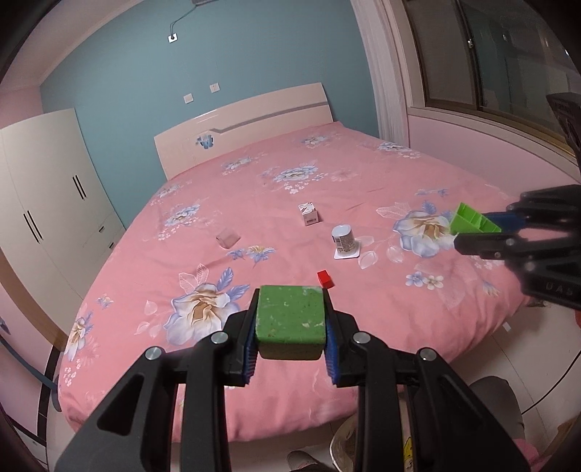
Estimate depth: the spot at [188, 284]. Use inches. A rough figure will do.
about 22 in
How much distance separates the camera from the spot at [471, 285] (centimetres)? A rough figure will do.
about 33 cm
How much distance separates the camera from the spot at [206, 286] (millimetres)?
about 539 mm
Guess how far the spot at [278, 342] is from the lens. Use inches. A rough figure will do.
about 3 in
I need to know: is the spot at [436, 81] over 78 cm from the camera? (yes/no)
yes
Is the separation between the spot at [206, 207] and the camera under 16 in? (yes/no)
no
